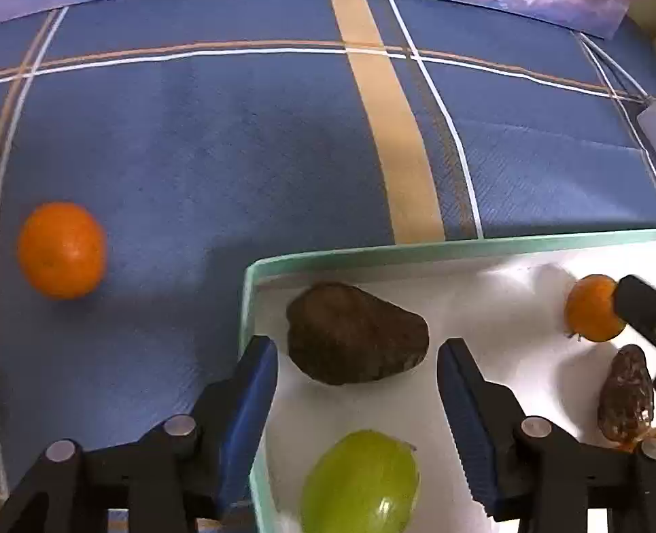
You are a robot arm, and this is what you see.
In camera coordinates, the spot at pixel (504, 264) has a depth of 7 in.
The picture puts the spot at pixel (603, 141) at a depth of 10 in.
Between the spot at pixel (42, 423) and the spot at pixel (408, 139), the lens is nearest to the spot at pixel (42, 423).
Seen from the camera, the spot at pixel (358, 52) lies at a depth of 9 in.
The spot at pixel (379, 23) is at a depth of 9 in.
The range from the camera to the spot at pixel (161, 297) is 6 in.
